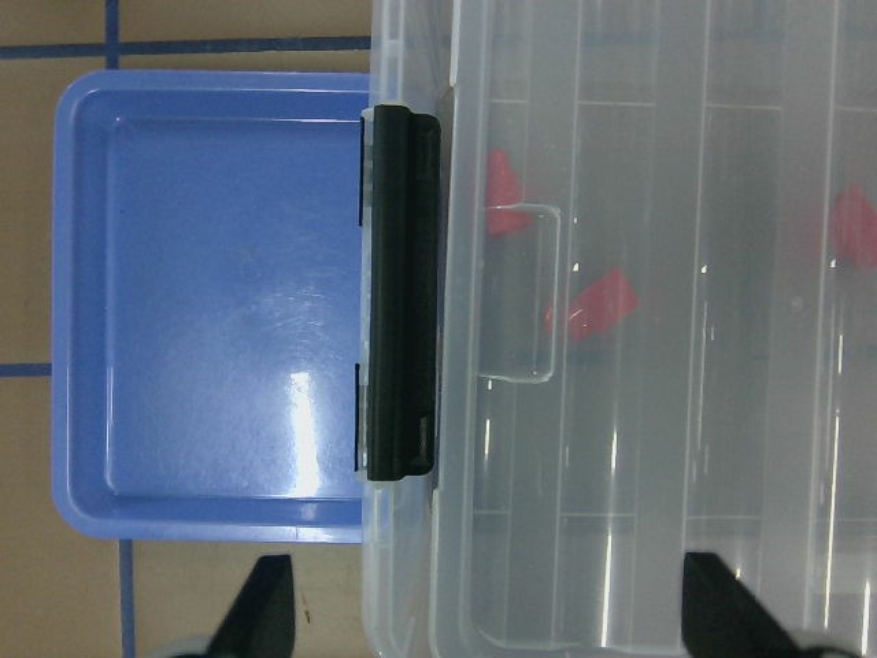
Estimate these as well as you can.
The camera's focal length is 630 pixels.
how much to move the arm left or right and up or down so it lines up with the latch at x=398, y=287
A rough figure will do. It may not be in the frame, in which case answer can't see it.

Left 33 millimetres, up 63 millimetres

